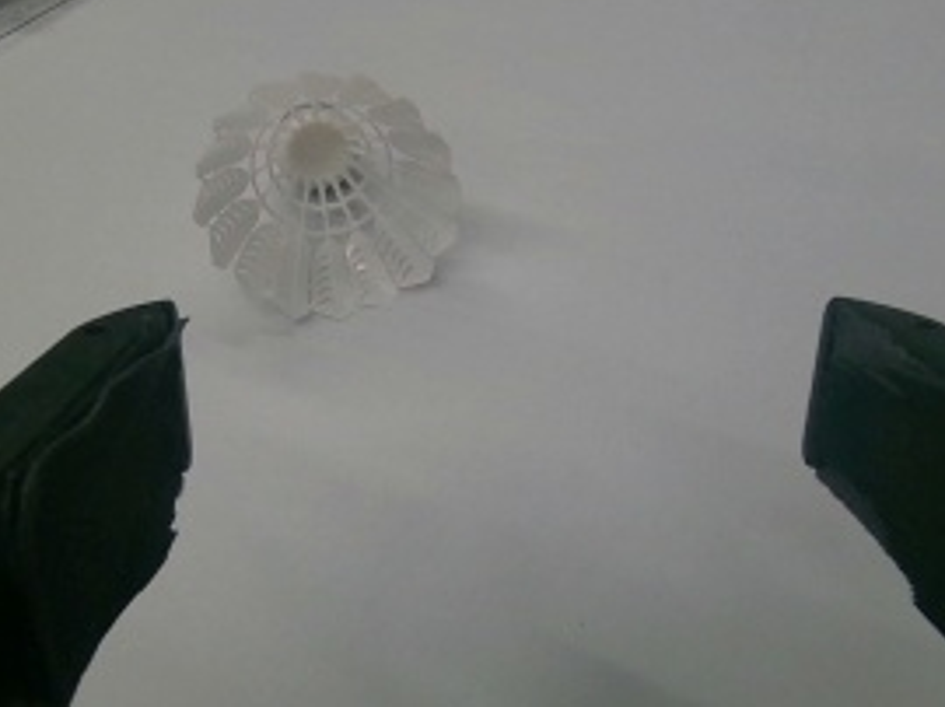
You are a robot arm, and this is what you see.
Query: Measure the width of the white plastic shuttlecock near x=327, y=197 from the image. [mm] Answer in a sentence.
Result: Measured across, the white plastic shuttlecock near x=327, y=197 comes to 62 millimetres.
